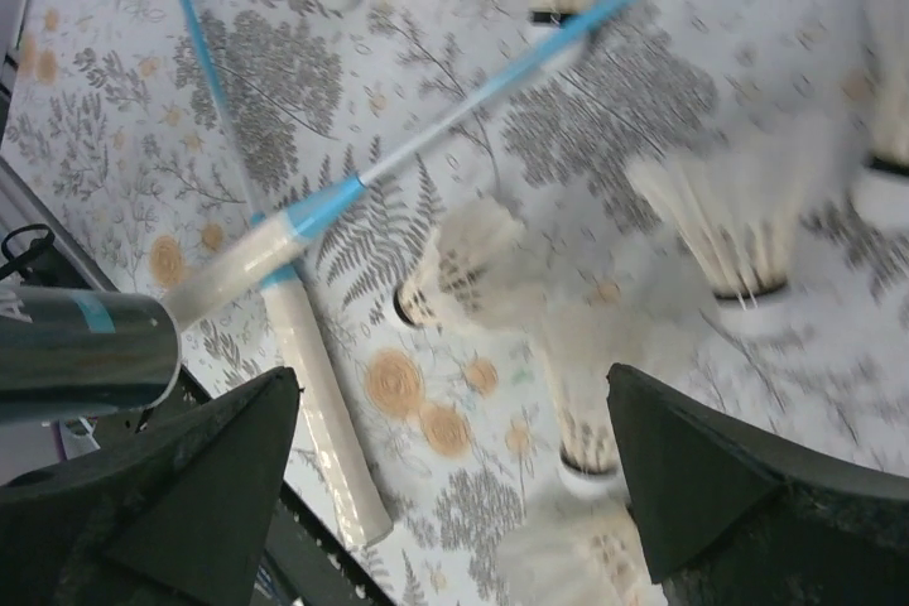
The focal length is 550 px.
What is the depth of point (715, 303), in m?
0.232
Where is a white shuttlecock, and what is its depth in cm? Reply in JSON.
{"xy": [730, 195], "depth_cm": 17.8}
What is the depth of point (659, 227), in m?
0.239
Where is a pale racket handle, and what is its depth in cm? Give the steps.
Location: (365, 524)
Edge pixels: (283, 281), (371, 543)
Size in pixels = sqrt((371 - 283)^2 + (543 - 281)^2) = 276 px
Physical size: about 15.8 cm
Distance from the camera = focal length * physical size / size in pixels = 550 * 15.8 / 276 = 31.5 cm
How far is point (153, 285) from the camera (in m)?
0.415
